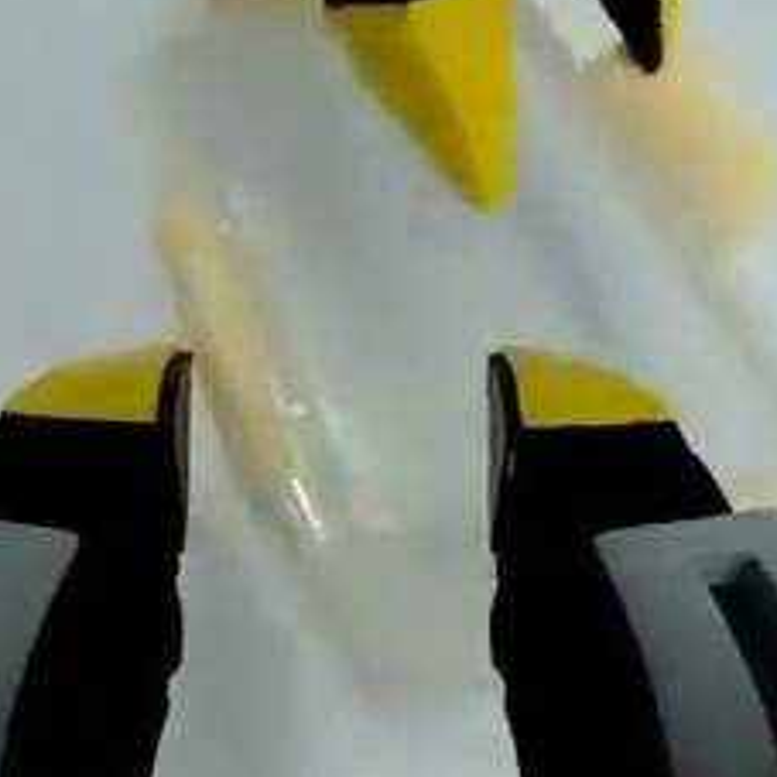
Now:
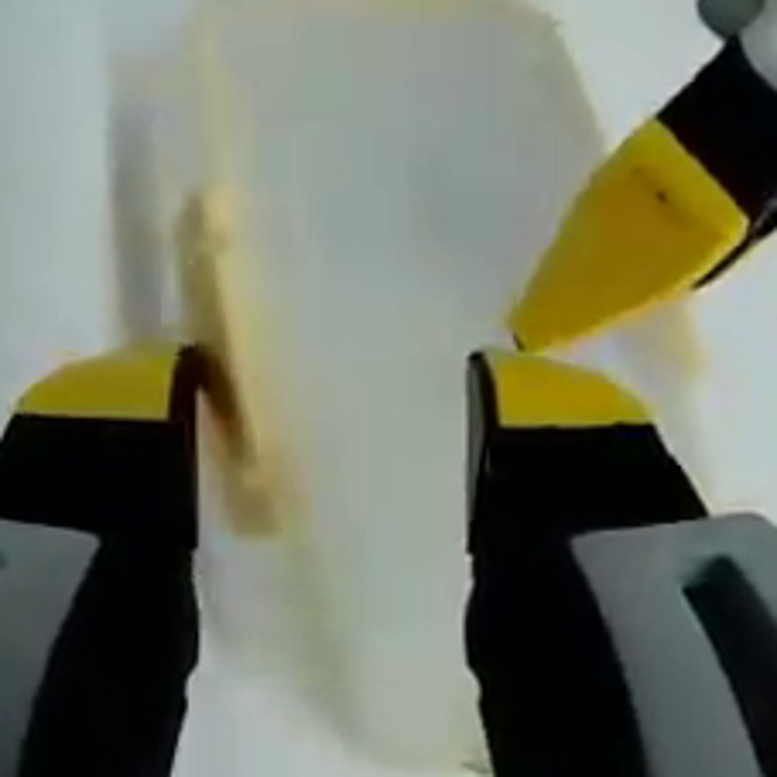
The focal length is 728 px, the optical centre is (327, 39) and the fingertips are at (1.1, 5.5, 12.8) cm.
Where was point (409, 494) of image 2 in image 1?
[437, 456]
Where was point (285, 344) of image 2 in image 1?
[296, 343]
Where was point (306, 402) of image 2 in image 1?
[323, 395]
